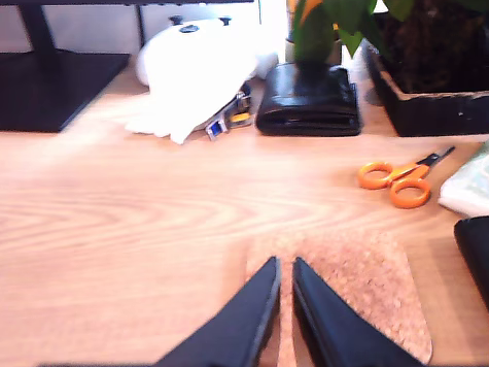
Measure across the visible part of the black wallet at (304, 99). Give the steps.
True size ≈ 8.7 cm
Edge pixels: (263, 99), (356, 99)
Size in pixels = 356 − 263 = 93 px
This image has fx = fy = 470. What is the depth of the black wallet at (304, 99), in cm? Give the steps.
Depth = focal length × true size ÷ size in pixels = 470 × 8.7 ÷ 93 = 44.0 cm
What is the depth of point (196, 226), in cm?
32.9
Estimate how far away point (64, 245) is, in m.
0.319
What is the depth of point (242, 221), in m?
0.331
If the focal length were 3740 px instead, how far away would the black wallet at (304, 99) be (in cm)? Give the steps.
Depth = focal length × true size ÷ size in pixels = 3740 × 8.7 ÷ 93 = 349.9 cm
